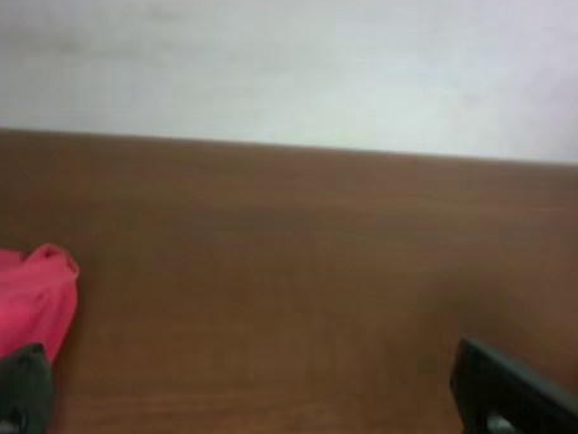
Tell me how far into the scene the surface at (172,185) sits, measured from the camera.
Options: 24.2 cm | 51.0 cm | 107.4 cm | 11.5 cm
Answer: 51.0 cm
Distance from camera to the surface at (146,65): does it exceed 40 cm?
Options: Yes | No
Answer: Yes
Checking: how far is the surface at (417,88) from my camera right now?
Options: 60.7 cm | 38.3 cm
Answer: 60.7 cm
